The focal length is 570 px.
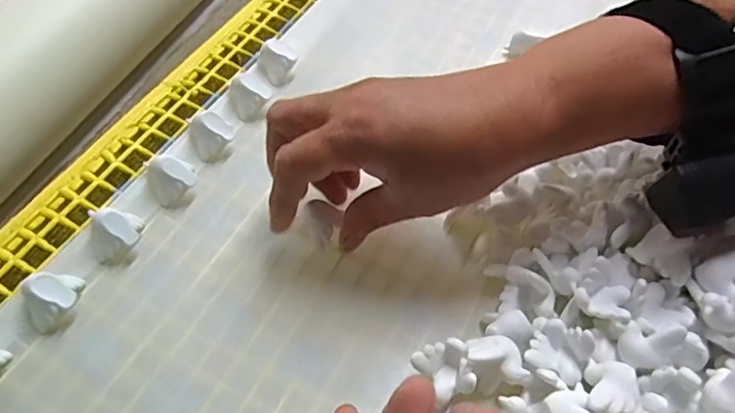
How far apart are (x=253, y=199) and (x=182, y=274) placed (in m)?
0.062

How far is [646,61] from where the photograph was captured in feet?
0.807

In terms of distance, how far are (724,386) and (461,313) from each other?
12.2 centimetres

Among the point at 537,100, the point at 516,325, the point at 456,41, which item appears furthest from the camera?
the point at 456,41

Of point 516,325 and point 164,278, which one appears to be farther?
point 164,278

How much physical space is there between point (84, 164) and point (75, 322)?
111 mm

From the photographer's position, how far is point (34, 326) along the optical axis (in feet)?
0.958

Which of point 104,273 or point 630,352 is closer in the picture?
point 630,352

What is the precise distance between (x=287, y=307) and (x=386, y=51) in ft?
0.716

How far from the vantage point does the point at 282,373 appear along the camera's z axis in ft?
0.932

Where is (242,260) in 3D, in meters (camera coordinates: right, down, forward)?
(-0.071, 0.031, 0.324)

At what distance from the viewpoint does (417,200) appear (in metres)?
0.275

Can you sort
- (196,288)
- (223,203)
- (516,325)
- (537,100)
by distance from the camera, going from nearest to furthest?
(537,100) < (516,325) < (196,288) < (223,203)

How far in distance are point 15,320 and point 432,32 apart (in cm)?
33.8

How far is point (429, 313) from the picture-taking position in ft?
1.002

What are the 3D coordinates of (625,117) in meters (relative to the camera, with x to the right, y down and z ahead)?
(0.116, -0.040, 0.254)

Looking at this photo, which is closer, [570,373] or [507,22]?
[570,373]

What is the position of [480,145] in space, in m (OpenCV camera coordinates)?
(0.050, -0.027, 0.253)

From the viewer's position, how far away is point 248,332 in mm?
298

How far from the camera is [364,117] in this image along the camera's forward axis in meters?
0.257

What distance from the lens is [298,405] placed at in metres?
0.273

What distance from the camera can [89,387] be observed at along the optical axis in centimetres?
27.6

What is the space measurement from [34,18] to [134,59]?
10.7 cm
